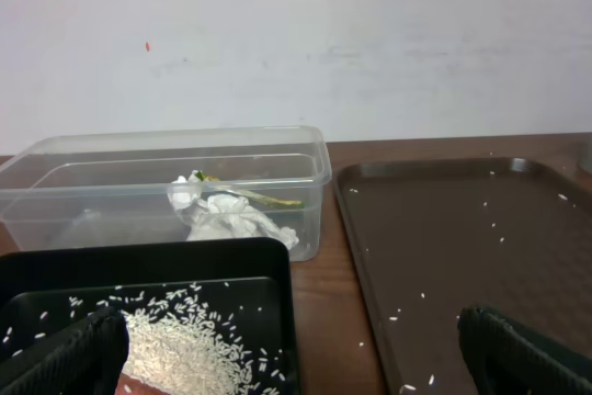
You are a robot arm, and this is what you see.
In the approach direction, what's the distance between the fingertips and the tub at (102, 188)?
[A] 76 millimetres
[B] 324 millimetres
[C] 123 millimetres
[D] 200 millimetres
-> D
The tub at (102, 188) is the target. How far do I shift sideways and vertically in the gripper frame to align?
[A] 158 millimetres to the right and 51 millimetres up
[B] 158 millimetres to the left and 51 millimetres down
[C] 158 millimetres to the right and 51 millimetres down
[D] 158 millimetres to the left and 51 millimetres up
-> B
